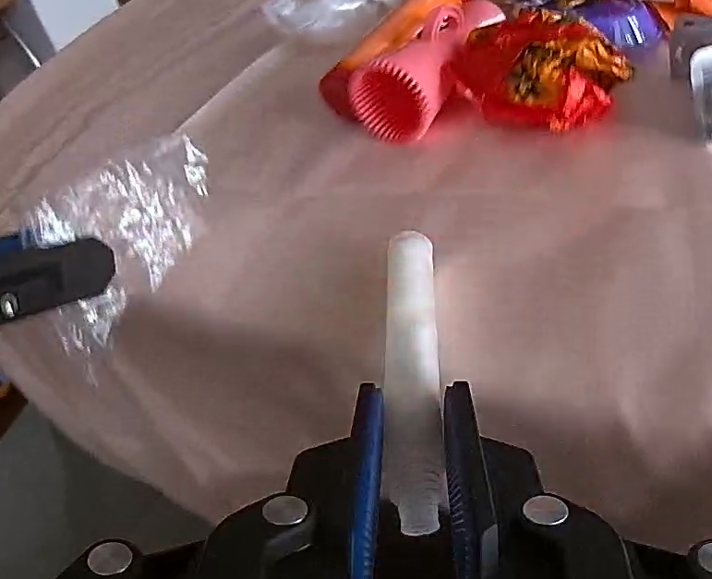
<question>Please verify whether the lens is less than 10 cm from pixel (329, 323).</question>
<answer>nope</answer>
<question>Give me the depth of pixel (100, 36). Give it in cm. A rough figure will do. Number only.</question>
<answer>56</answer>
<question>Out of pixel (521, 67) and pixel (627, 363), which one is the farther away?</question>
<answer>pixel (521, 67)</answer>
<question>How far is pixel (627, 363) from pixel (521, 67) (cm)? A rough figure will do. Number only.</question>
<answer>11</answer>
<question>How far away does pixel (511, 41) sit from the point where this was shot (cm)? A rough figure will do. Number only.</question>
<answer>19</answer>
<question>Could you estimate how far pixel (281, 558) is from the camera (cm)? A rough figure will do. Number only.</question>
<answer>8</answer>
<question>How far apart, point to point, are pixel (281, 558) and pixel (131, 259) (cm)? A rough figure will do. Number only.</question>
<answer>13</answer>
